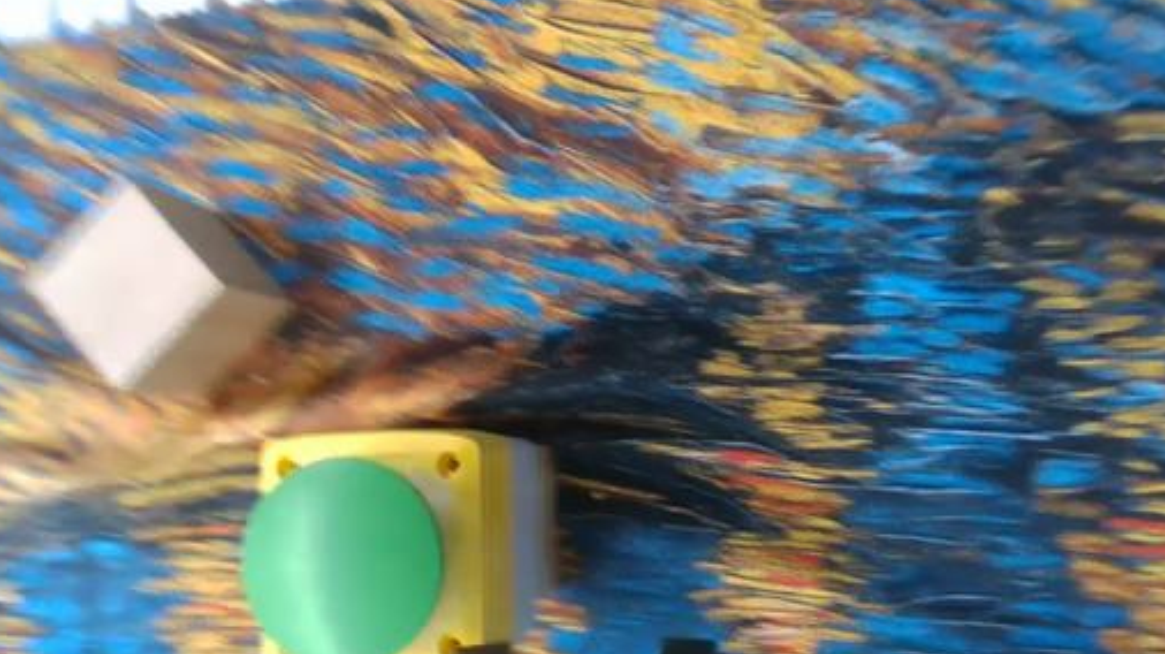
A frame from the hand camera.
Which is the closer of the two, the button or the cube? button
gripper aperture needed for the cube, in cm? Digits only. 8.3
